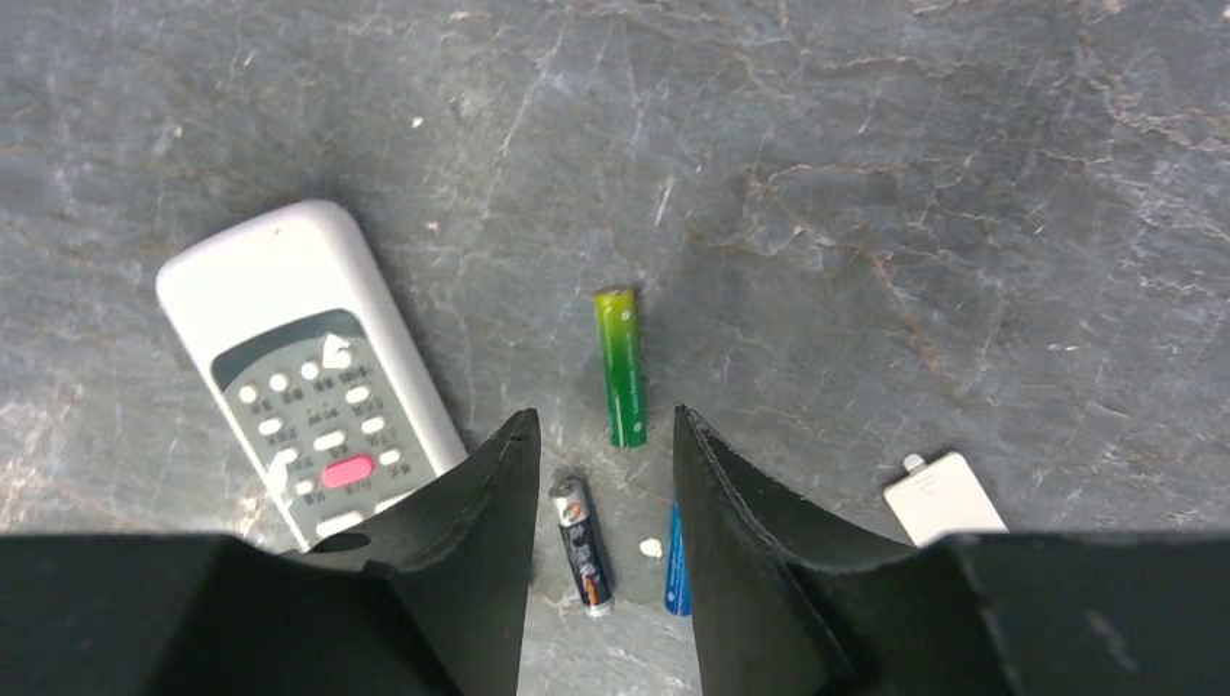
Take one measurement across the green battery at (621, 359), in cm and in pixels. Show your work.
True span ≈ 4.3 cm
Opposite edges: (613, 287), (631, 445)
Span in the image = √((631 − 613)² + (445 − 287)²) = 159 px
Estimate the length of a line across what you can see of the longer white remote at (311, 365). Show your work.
True span ≈ 5.4 cm
Opposite edges: (224, 411), (401, 319)
Span in the image = √((401 − 224)² + (411 − 319)²) = 199 px
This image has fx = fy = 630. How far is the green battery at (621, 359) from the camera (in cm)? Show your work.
Depth = focal length × true span / span in the image = 630 × 4.3 / 159 = 17.0 cm
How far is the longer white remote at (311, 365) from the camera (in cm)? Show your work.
Depth = focal length × true span / span in the image = 630 × 5.4 / 199 = 17.1 cm
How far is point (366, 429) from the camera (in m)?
0.16
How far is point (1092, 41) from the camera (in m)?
0.14
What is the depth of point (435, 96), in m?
0.16
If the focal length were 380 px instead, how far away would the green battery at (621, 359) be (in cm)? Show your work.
Depth = focal length × true span / span in the image = 380 × 4.3 / 159 = 10.3 cm
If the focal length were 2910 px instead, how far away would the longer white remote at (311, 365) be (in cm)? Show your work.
Depth = focal length × true span / span in the image = 2910 × 5.4 / 199 = 79.0 cm
